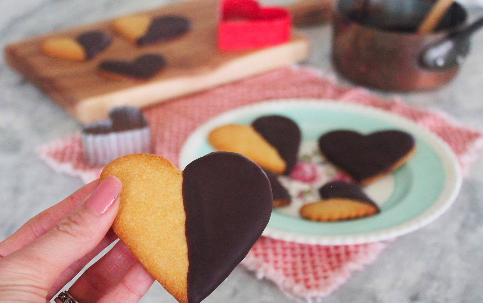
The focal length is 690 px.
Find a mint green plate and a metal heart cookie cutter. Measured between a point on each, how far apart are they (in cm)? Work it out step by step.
Mint green plate: pixel (409, 181), depth ≈ 50.5 cm
Metal heart cookie cutter: pixel (116, 136), depth ≈ 51.4 cm
Gap in the image plane ≈ 21.9 cm
Depth gap = 51.4 − 50.5 = 0.9 cm
Total distance = √(gap in the image plane² + depth gap²) = √(21.9² + 0.9²) = 21.9 cm
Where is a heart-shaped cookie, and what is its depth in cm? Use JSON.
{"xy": [367, 152], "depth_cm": 51.8}
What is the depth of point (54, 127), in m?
0.58
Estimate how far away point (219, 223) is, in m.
0.39
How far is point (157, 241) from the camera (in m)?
0.39
